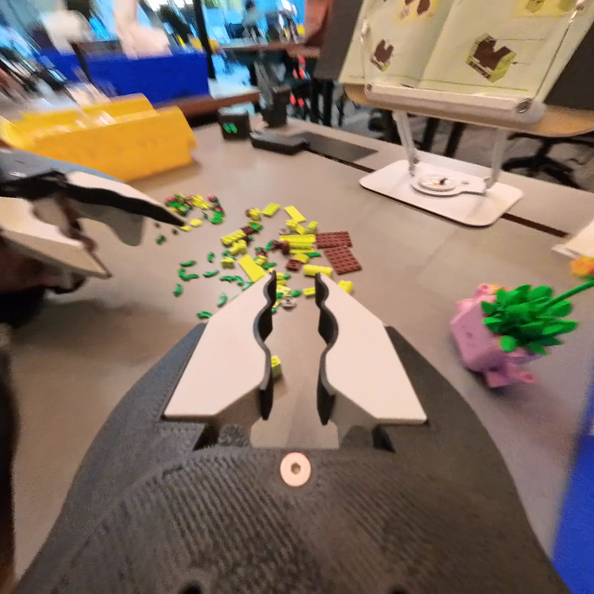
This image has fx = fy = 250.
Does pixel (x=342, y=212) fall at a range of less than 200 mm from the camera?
No.
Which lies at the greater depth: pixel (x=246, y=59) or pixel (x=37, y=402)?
pixel (x=246, y=59)
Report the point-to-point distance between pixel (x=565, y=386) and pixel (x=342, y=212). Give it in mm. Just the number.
318
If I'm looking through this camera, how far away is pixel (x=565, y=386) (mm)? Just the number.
196
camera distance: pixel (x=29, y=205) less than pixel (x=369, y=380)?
No.
